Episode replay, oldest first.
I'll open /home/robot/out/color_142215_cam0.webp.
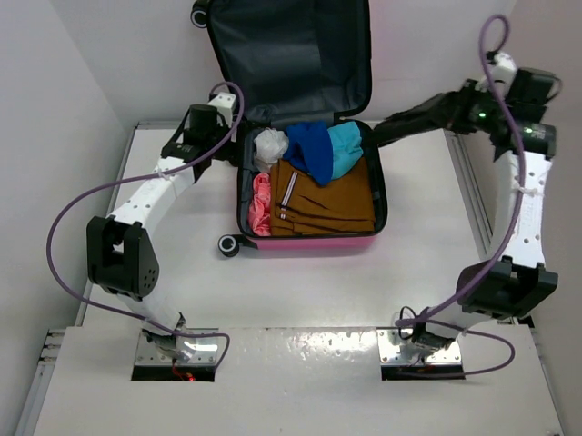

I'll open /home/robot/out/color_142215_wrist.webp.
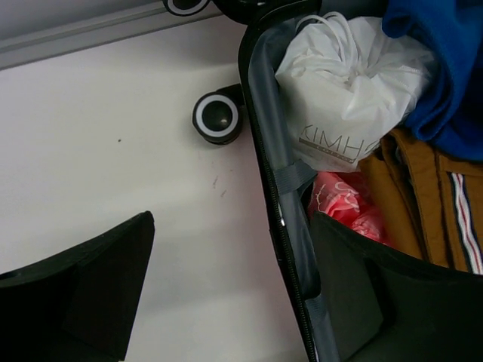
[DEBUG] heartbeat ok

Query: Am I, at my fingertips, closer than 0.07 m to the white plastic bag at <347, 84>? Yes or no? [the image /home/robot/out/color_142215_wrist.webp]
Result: No.
